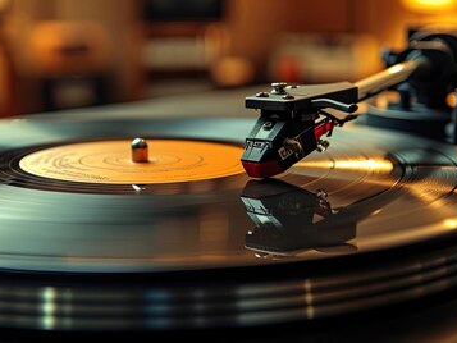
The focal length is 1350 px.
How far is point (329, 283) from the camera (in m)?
0.45
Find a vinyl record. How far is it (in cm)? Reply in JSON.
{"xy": [129, 224], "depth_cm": 49.9}
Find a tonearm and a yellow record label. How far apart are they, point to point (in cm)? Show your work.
Tonearm: at (312, 104), depth ≈ 56.6 cm
Yellow record label: at (128, 170), depth ≈ 63.1 cm
Difference across the image ≈ 8.2 cm
Depth difference = 63.1 - 56.6 = 6.5 cm
Total distance = √(difference across the image² + depth difference²) = √(8.2² + 6.5²) = 10.5 cm
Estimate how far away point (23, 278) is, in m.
0.45
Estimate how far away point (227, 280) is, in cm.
44.3
